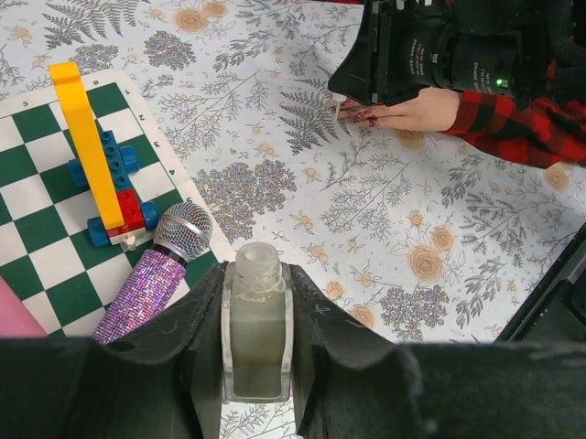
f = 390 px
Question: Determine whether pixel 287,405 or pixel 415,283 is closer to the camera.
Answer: Pixel 287,405

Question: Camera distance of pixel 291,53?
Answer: 51.5 centimetres

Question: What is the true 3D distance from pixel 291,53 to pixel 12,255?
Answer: 39.7 centimetres

